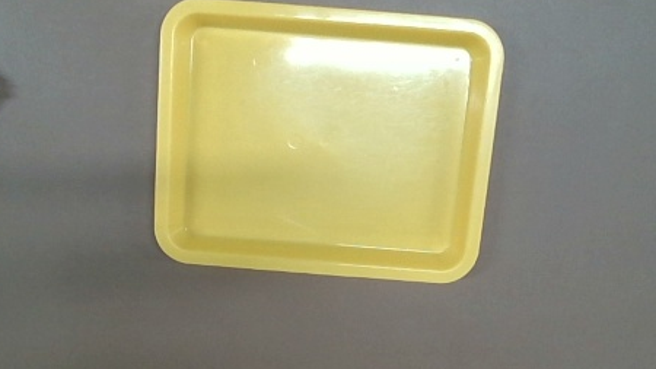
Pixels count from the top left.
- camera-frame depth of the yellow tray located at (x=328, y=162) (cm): 59
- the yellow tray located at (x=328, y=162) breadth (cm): 34
